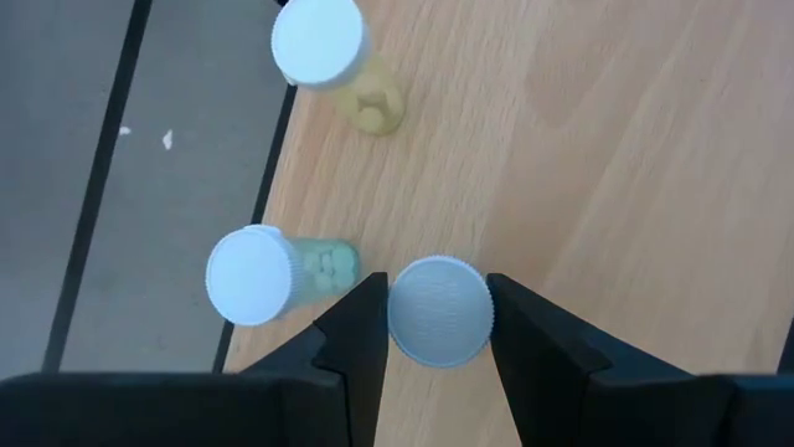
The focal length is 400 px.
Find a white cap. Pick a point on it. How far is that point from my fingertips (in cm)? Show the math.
Where the fingertips would meet: pixel (437, 298), depth ≈ 11.0 cm
White cap: pixel (320, 45), depth ≈ 10.7 cm
Ahead = object depth - fingertip depth = 10.7 - 11.0 = -0.3 cm
Right of the fingertips ≈ -3.1 cm
Down from the fingertips ≈ -6.8 cm
Total distance = √(ahead² + right² + down²) = √((-0.3)² + (-3.1)² + (-6.8)²) = 7.5 cm
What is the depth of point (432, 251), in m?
0.155
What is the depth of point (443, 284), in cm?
10.1
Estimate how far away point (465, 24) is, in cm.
15.5
